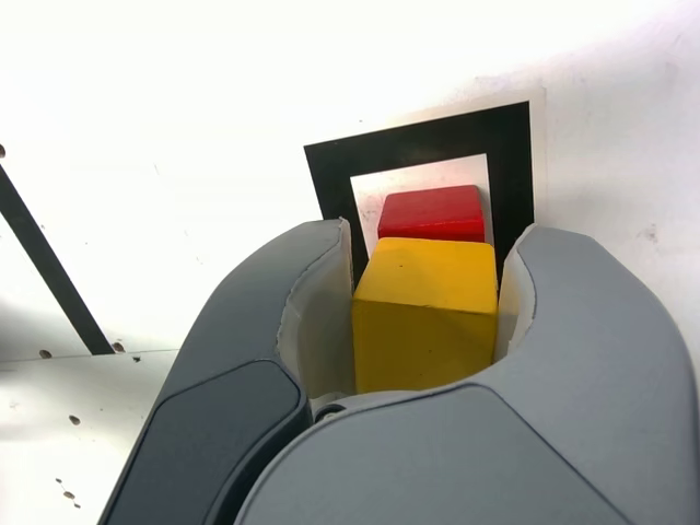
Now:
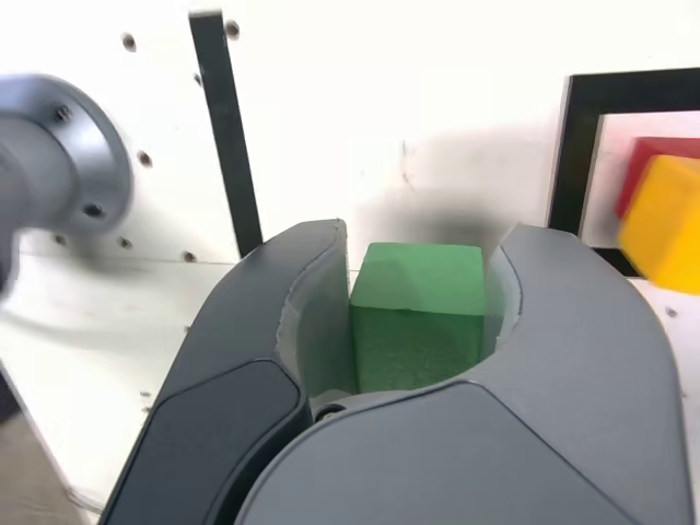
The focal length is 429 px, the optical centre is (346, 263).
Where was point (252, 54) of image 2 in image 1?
[23, 169]
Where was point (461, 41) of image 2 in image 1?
[195, 130]
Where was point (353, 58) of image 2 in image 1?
[110, 160]
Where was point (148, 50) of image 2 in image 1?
out of view
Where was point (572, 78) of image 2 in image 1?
[306, 148]
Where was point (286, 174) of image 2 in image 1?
[96, 271]
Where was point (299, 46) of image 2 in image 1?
[60, 156]
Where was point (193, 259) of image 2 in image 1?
[49, 355]
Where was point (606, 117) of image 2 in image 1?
[355, 179]
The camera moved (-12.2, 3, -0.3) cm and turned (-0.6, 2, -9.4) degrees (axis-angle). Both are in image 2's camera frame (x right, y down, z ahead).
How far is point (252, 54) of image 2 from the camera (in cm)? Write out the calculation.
In image 1: (23, 169)
Lens distortion: small
With the camera's turn undone = (23, 169) rotated by (0.6, -2, 9.4) degrees = (19, 107)
Shift in x = 19 - 252 = -233 px
Pixels from centre = 19 - 346 = -327 px
Depth = (focal length * move right - pixels from centre * move ahead) / shift = (429 * (-12.2) - (-327) * (-0.3)) / (-233) = (-5233.8 - 98.1) / (-233) = -5331.9 / (-233) = 22.9 cm
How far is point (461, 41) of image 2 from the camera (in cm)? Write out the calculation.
In image 1: (195, 130)
Lens distortion: small
With the camera's turn undone = (195, 130) rotated by (0.6, -2, 9.4) degrees = (202, 99)
Shift in x = 202 - 461 = -259 px
Pixels from centre = 202 - 346 = -144 px
Depth = (focal length * move right - pixels from centre * move ahead) / shift = (429 * (-12.2) - (-144) * (-0.3)) / (-259) = (-5233.8 - 43.2) / (-259) = -5277 / (-259) = 20.4 cm
